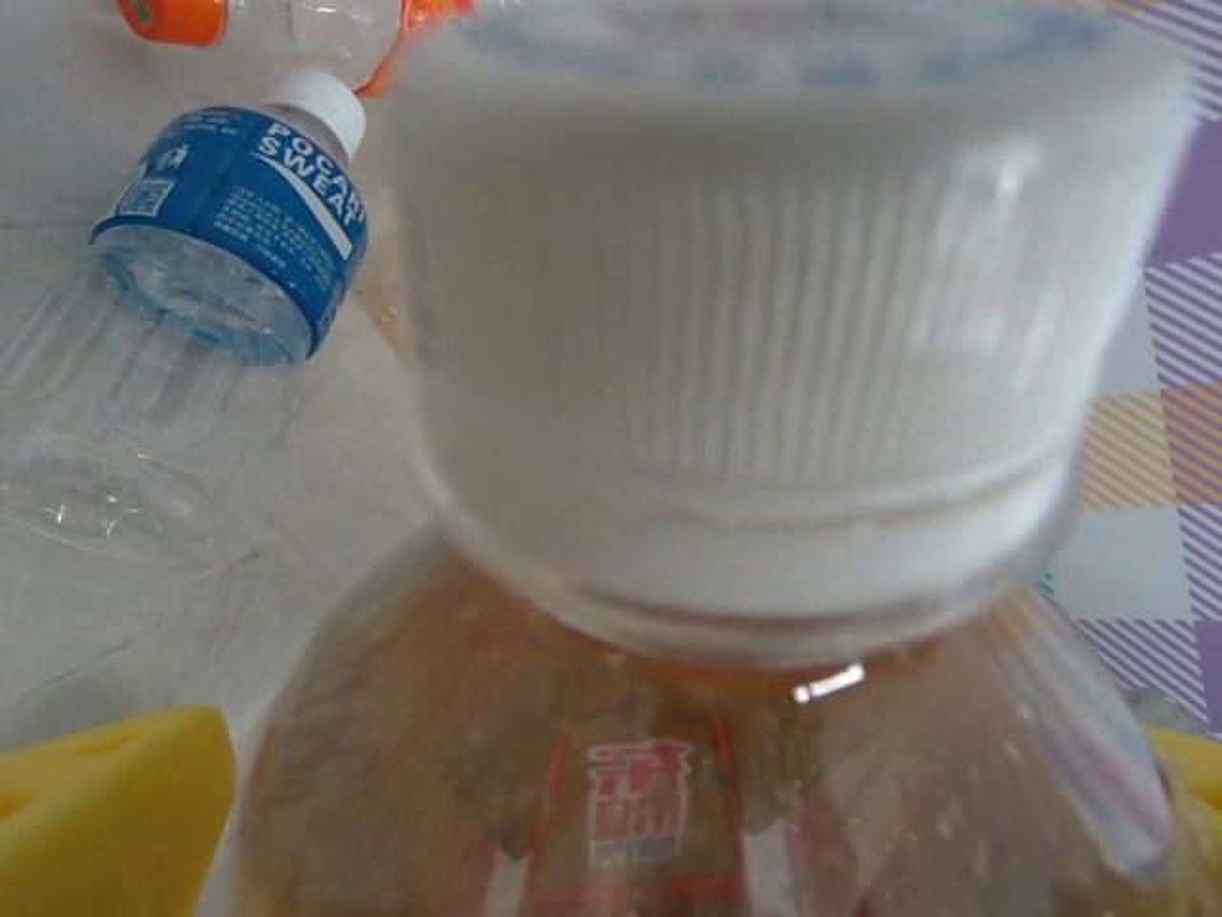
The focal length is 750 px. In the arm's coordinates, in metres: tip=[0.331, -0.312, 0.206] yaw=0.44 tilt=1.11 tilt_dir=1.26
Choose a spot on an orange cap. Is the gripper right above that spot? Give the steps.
Orange cap: pixel (197, 33)
Spot straight below the gripper: (46, 702)
Error right in the picture: about -0.004 m
Error up in the picture: about 0.189 m
Picture right, in the arm's axes = (cos(yaw), sin(yaw)) = (cos(0.44), sin(0.44)) = (0.905, 0.426)
Picture up, in the arm's axes = (-sin(yaw), cos(yaw)) = (-0.426, 0.905)
Move = error right * picture right + error up * picture up = -0.004 * (0.905, 0.426) + 0.189 * (-0.426, 0.905) = (-0.084, 0.169) m
Target = tip + move = (0.331, -0.312) + (-0.084, 0.169) = (0.247, -0.143) m
Distance to move = sqrt((-0.084)^2 + 0.169^2) = 0.189 m
Lined up (within 0.02 m)? 0.189 >= 0.02, so no
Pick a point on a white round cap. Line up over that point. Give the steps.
White round cap: pixel (312, 90)
Spot straight below the gripper: (46, 702)
Error right in the picture: about 0.027 m
Error up in the picture: about 0.183 m
Picture right, in the arm's axes = (cos(yaw), sin(yaw)) = (cos(0.44), sin(0.44)) = (0.905, 0.426)
Picture up, in the arm's axes = (-sin(yaw), cos(yaw)) = (-0.426, 0.905)
Move = error right * picture right + error up * picture up = 0.027 * (0.905, 0.426) + 0.183 * (-0.426, 0.905) = (-0.054, 0.177) m
Target = tip + move = (0.331, -0.312) + (-0.054, 0.177) = (0.277, -0.135) m
Distance to move = sqrt((-0.054)^2 + 0.177^2) = 0.185 m
Lined up already (within 0.02 m)? 0.185 >= 0.02, so no
